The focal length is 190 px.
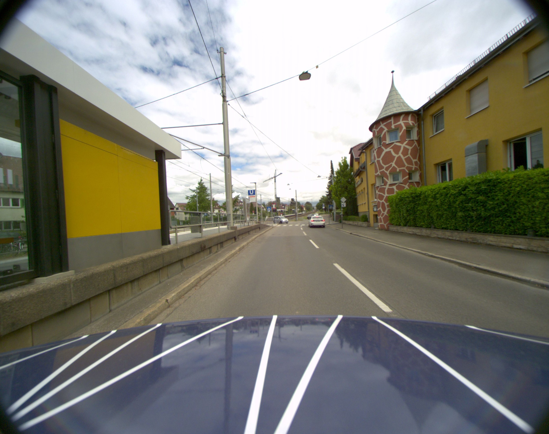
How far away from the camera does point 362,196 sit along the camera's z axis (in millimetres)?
22455

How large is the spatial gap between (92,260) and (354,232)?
639 inches

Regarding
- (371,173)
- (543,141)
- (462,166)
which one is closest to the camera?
(543,141)

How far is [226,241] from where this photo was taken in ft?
29.1

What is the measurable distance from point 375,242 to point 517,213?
5.41 metres

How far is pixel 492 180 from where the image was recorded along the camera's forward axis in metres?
6.82

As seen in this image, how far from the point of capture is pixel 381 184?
1487 cm

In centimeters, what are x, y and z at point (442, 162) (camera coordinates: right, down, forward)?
(1036, -352, 1198)

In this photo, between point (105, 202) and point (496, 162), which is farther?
point (496, 162)

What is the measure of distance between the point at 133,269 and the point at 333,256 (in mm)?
6504

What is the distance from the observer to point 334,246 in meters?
10.4

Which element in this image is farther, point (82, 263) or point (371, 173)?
point (371, 173)

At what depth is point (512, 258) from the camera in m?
5.99

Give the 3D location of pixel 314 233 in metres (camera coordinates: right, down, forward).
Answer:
(3.51, 1.29, 17.58)

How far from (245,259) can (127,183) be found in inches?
192

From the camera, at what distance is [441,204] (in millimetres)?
9017

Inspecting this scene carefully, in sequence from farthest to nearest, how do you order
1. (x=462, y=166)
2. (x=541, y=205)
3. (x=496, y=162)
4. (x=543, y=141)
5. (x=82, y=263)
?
(x=462, y=166) > (x=496, y=162) > (x=543, y=141) > (x=541, y=205) > (x=82, y=263)

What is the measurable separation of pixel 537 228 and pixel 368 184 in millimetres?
13228

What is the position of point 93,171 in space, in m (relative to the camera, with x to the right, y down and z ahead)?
(-2.81, -0.73, 2.97)

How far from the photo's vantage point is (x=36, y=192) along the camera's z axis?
7.16ft

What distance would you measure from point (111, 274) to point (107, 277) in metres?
0.15

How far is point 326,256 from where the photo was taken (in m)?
7.79

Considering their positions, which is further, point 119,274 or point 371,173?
point 371,173
